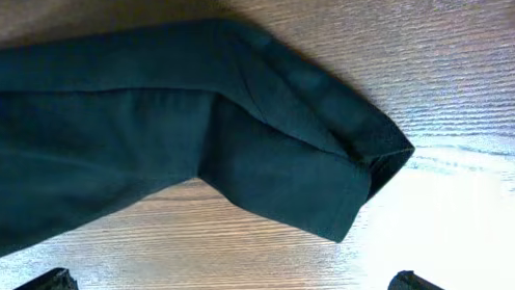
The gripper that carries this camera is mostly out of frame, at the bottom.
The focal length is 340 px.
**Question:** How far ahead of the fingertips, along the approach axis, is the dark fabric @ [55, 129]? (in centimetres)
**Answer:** 11.9 cm

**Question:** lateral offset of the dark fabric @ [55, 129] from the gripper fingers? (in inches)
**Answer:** 4.2 in to the left

